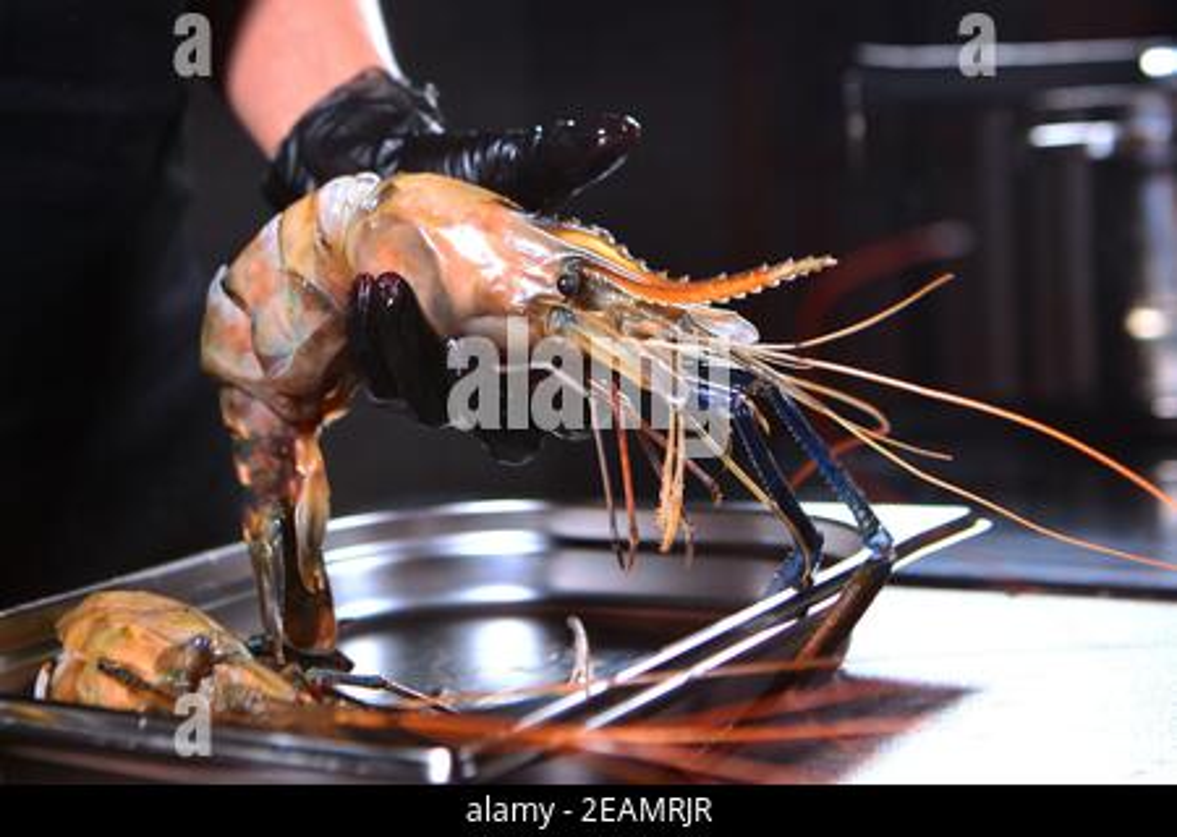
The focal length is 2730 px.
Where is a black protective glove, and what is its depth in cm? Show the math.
Pixel: (422, 145)
Opposite edges: (411, 411), (432, 92)
Span in the image = sqrt((432 - 411)^2 + (411 - 92)^2) = 320 px
True span ≈ 9.5 cm
Distance = focal length * true span / span in the image = 2730 * 9.5 / 320 = 81.0 cm
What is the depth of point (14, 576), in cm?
93.2
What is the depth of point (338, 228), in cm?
76.6
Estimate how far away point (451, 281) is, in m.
0.728
